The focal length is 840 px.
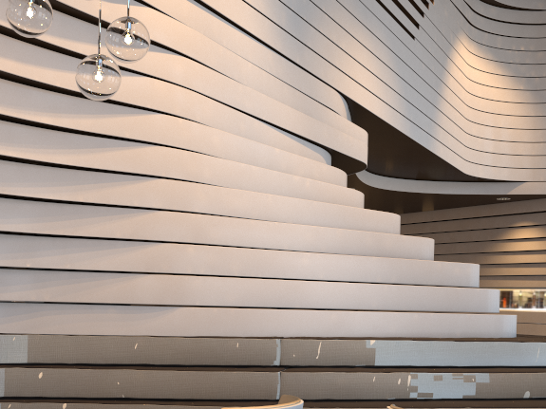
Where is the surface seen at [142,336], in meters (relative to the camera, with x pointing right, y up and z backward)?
(-0.73, -0.74, -4.63)

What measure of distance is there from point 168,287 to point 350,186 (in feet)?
22.8

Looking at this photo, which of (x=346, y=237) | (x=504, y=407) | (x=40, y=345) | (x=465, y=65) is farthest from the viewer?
(x=465, y=65)

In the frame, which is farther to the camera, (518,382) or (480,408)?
(518,382)

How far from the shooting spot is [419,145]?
9.44m

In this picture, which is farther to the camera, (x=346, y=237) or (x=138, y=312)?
(x=346, y=237)

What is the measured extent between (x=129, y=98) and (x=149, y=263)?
907mm

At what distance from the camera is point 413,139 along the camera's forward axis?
29.8 feet

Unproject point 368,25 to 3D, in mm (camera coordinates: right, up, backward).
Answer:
(856, 1599, -7824)

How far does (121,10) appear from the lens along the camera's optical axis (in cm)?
447

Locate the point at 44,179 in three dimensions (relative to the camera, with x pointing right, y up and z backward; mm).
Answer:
(-1195, 129, -4365)

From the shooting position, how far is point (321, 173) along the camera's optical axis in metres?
6.26

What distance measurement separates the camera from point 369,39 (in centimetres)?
785

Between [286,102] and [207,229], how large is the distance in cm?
162

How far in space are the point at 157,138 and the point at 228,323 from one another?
1.13 meters

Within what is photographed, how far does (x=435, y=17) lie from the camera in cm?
994

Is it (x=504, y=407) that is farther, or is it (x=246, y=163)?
(x=246, y=163)

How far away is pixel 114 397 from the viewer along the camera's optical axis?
446cm

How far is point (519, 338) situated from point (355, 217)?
1.41 metres

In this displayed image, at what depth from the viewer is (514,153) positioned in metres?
11.8

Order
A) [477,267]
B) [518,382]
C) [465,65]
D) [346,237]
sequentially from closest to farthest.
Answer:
[518,382] → [346,237] → [477,267] → [465,65]

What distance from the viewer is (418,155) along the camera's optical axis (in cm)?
1001

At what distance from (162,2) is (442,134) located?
19.9ft
